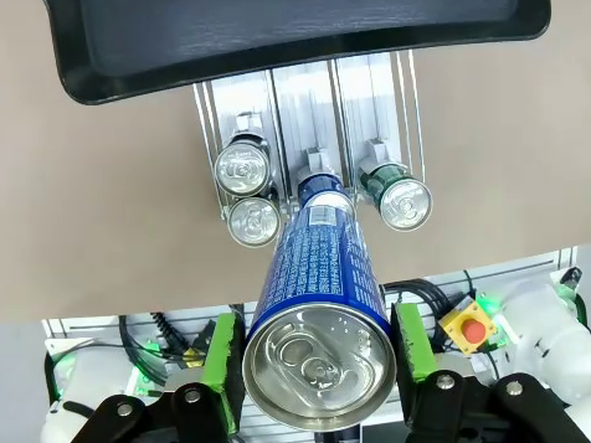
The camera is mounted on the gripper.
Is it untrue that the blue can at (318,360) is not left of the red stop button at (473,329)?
yes
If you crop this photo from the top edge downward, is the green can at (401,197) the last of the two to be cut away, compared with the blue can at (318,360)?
no
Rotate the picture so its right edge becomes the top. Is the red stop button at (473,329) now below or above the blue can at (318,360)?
above
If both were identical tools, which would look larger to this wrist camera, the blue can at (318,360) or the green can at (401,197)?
the blue can
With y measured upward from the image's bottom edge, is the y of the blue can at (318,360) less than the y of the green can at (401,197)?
yes
